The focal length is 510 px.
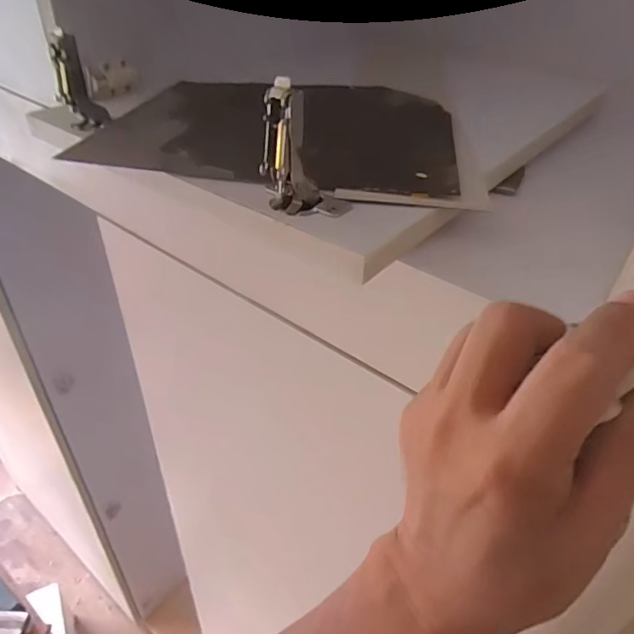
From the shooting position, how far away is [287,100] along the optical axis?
10.93 inches

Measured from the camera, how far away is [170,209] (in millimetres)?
462

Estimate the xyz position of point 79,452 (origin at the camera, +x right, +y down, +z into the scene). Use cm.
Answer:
(-66.8, 38.2, 143.7)

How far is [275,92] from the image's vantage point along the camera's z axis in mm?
277

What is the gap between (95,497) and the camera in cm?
154.6

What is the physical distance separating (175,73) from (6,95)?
0.19m

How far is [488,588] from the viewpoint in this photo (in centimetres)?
19.3

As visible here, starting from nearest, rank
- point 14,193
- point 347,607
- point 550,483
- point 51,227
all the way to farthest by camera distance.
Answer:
point 550,483 → point 347,607 → point 14,193 → point 51,227

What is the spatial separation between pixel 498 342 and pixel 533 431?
36mm

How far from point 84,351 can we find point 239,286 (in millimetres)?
1006

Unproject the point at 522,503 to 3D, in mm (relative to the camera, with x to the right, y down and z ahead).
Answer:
(70, 64, 175)

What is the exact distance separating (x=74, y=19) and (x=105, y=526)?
150.4 centimetres

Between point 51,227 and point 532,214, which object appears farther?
point 51,227

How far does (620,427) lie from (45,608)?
2083 mm

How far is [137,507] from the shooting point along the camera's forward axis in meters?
1.69

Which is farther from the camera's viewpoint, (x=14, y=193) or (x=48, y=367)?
(x=48, y=367)

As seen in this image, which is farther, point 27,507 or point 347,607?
point 27,507

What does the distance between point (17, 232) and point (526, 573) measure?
114.7 cm

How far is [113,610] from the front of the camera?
1.96 m

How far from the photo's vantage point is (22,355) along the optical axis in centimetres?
116.7

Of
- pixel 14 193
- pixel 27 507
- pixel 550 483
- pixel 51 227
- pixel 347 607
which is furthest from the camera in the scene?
pixel 27 507

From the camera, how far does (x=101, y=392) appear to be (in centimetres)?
143.0

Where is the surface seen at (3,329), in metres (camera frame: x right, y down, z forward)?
(-0.665, 0.026, 1.084)
